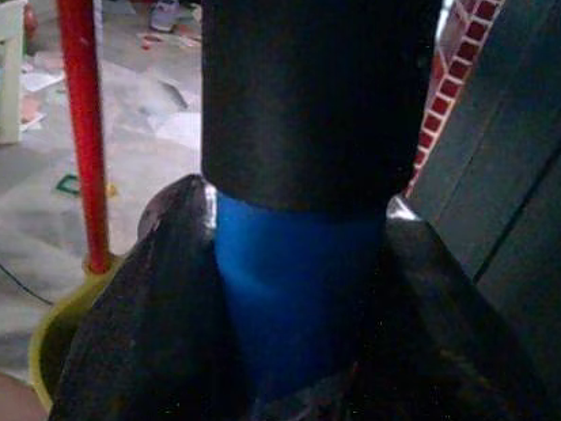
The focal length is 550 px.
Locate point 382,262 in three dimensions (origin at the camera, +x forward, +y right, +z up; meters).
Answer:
(0.074, 0.013, -0.007)

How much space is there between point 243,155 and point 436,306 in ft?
0.089

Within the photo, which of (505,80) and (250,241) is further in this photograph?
(505,80)

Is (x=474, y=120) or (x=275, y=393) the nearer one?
(x=275, y=393)

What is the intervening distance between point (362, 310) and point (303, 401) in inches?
0.54

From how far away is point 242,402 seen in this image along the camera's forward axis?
7.2 cm

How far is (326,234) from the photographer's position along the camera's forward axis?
0.197ft

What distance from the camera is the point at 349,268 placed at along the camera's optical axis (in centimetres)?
6.3

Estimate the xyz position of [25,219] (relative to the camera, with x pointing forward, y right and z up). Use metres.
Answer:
(1.141, -0.550, -0.020)

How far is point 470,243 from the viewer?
0.585m

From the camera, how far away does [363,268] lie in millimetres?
65

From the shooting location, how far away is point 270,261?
0.062 m

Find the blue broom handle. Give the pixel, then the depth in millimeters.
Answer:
(292, 272), 62 millimeters

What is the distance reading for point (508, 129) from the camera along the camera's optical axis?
525 millimetres

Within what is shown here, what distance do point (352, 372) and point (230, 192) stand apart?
0.031 metres

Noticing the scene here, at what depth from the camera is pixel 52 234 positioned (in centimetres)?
113.2

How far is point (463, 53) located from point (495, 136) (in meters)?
0.083

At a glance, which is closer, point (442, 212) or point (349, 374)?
point (349, 374)
